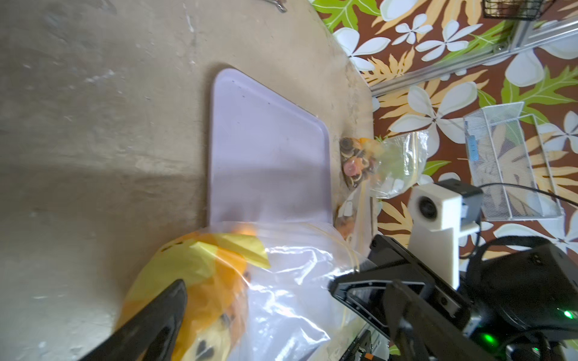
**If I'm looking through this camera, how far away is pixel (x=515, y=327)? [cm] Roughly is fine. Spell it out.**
eighteen centimetres

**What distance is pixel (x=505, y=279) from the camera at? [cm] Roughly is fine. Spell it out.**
nineteen centimetres

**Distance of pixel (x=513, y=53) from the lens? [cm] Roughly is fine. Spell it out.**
fifty-eight centimetres

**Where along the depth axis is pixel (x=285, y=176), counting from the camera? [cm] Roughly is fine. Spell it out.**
thirty-two centimetres

